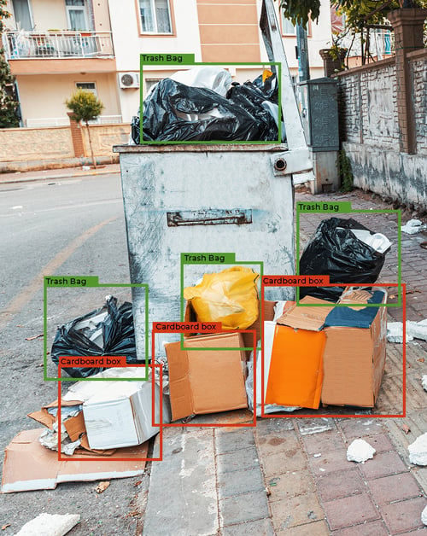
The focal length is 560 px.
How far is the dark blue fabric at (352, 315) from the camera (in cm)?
296.1
